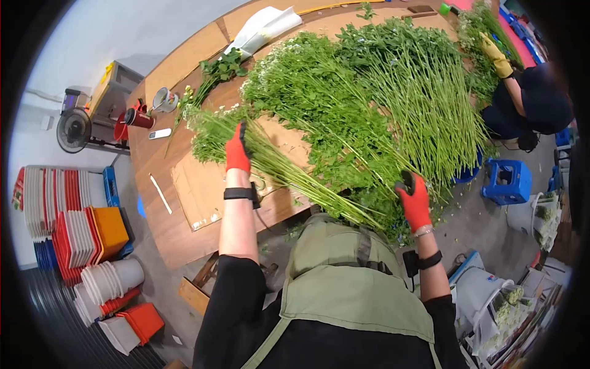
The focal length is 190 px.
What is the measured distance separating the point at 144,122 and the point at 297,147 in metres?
0.775

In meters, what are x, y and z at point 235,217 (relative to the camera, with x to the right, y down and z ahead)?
(-0.130, 0.064, 0.387)

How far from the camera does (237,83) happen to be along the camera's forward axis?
687 mm

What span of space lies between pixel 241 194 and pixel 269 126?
336 millimetres

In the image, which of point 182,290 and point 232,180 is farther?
point 182,290

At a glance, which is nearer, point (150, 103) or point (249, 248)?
point (249, 248)

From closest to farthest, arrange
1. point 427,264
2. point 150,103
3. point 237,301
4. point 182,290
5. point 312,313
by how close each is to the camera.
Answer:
point 312,313, point 237,301, point 427,264, point 150,103, point 182,290

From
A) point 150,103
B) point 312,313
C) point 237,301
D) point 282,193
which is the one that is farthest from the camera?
point 150,103

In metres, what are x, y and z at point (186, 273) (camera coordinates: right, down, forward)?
(-1.092, 0.847, 1.494)

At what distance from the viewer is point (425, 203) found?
1.266 feet

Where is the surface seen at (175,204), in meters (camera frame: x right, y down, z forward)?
(-0.543, 0.075, 0.716)

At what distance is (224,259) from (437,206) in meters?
1.513

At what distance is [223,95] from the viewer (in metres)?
0.693

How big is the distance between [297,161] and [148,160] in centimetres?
79.6

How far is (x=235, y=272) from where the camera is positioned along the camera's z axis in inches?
11.82

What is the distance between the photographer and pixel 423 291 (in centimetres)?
33.0

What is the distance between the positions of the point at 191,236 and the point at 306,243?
52.4cm

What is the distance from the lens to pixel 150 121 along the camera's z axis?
0.716 m

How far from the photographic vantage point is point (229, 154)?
427 mm

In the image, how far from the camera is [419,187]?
0.391 m

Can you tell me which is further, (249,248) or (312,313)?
(249,248)

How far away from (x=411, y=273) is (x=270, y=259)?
122.1cm

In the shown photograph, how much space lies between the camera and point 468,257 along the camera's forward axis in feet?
3.313
